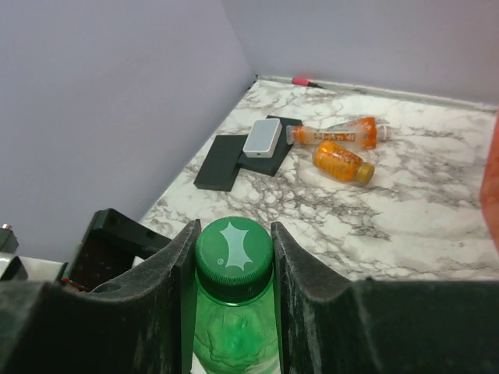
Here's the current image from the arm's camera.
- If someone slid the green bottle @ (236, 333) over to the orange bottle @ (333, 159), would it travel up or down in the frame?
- Up.
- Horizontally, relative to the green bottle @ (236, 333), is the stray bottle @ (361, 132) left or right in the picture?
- Right.
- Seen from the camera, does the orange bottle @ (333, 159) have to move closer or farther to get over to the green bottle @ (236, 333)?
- Closer.
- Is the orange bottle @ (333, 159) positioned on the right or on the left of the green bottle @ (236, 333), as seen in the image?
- Right.
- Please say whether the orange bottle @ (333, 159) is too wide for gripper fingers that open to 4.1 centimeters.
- Yes.
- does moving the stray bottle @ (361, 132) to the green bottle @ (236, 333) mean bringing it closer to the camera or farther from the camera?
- Closer.
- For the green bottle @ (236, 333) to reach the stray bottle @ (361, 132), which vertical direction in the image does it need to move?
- Up.
